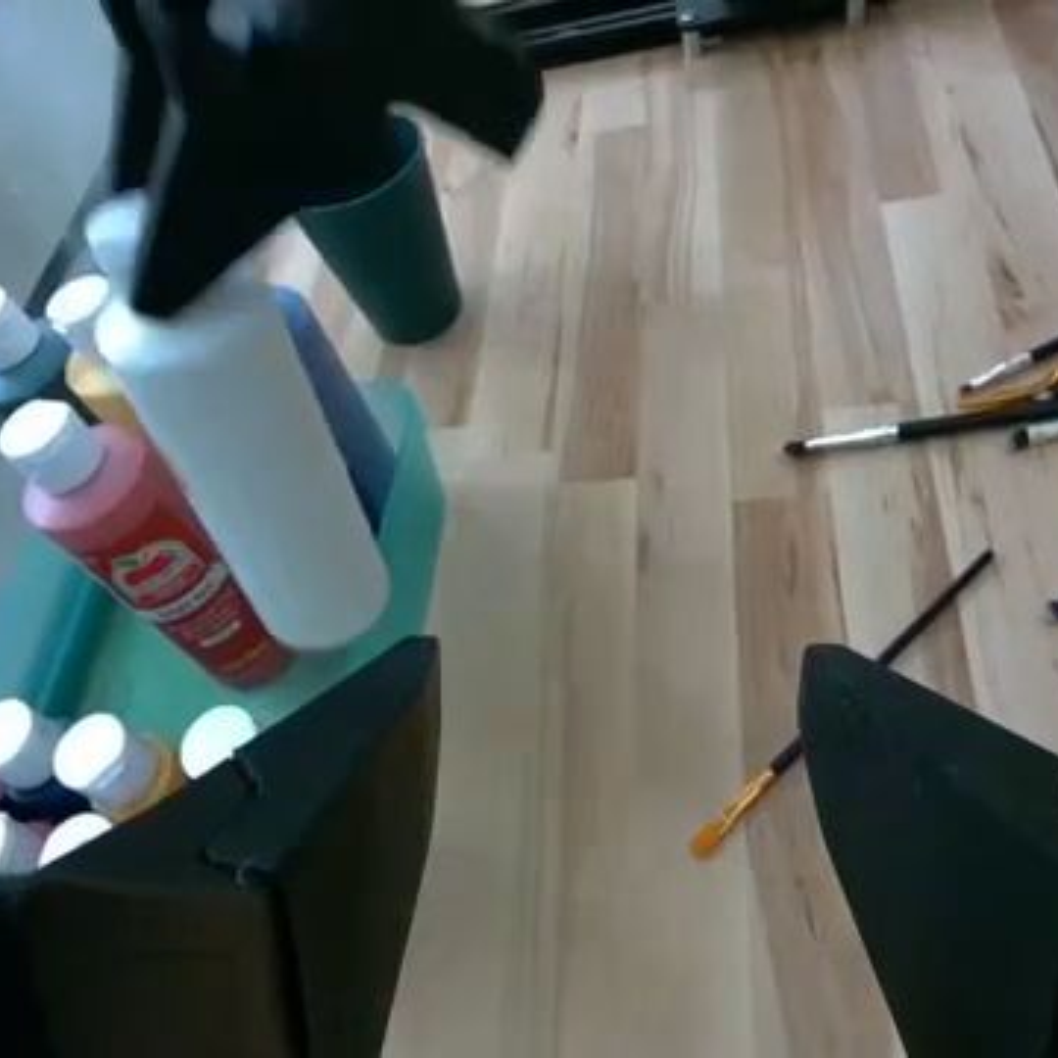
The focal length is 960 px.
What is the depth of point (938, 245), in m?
0.491
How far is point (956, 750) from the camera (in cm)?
7.8
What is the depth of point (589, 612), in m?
0.421
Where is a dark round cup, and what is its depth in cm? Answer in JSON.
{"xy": [383, 233], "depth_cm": 48.0}
